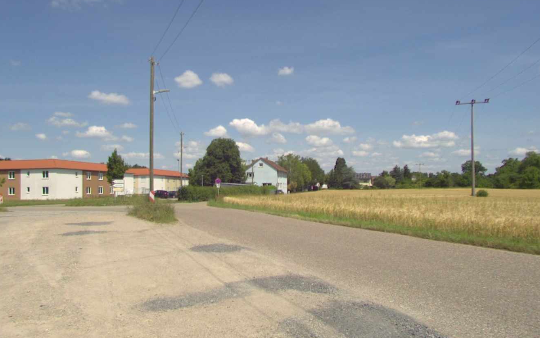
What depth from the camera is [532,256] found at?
807cm

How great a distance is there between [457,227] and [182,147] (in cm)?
4633

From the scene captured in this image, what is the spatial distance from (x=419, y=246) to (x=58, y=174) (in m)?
71.3

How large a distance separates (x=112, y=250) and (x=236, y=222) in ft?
23.4

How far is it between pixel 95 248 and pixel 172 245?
2014mm

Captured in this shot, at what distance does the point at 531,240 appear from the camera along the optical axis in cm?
1013

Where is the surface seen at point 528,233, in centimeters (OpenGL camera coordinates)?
(623, -153, -1050)

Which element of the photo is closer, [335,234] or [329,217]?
[335,234]

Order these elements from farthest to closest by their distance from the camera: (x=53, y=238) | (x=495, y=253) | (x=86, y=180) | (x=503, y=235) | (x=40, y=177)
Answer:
(x=86, y=180) > (x=40, y=177) > (x=53, y=238) > (x=503, y=235) > (x=495, y=253)

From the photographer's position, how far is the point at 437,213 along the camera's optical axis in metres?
13.4

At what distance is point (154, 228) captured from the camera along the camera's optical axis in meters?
15.3

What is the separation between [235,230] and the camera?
13.6 metres

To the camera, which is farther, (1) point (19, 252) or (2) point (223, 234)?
(2) point (223, 234)

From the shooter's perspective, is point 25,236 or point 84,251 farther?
point 25,236

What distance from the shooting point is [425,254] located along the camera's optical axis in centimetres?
833

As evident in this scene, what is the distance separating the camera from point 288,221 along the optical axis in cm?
1678

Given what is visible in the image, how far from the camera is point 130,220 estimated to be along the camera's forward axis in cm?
1902

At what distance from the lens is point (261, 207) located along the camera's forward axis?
27.7m

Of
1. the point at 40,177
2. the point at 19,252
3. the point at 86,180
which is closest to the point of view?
the point at 19,252

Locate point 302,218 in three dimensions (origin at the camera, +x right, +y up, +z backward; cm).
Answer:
(138, -208, -1779)

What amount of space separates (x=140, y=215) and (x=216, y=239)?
9252 millimetres

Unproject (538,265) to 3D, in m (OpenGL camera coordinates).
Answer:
(4.42, -1.56, -7.18)

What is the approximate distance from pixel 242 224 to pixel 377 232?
5.04 m
